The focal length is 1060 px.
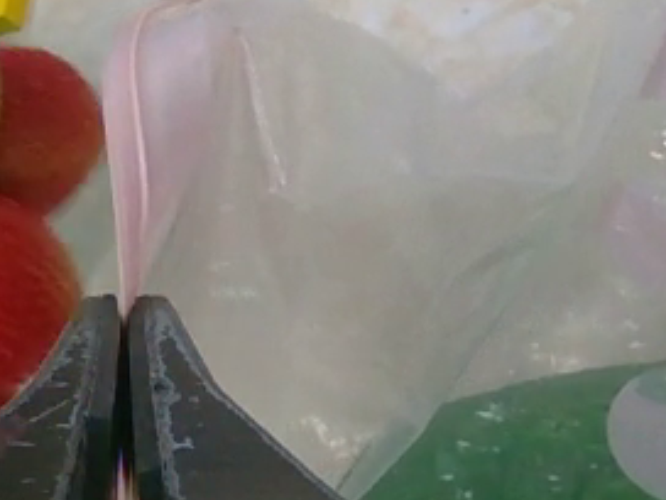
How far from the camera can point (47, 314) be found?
17.2cm

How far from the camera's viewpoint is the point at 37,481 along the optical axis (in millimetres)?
83

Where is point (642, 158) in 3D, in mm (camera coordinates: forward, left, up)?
(311, -84, 26)

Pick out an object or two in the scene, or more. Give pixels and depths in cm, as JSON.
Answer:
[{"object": "bag", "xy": [637, 192], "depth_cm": 30.8}]

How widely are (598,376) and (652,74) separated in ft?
0.302

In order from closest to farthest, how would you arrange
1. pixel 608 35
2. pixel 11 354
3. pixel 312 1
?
1. pixel 11 354
2. pixel 608 35
3. pixel 312 1

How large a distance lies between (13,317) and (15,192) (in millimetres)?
28

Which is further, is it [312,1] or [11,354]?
[312,1]

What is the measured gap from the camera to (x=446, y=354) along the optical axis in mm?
298

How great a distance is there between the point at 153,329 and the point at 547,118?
0.751 feet

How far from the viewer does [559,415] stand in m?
0.281

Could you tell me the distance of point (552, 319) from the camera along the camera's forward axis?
11.76 inches

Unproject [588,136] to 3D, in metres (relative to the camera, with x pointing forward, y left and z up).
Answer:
(0.321, -0.072, 0.034)

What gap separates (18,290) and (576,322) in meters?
0.172

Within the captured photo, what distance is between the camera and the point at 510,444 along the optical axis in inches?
11.07

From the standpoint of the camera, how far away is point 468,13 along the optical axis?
368 millimetres

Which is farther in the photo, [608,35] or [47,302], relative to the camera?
[608,35]

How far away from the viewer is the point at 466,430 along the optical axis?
0.940 feet
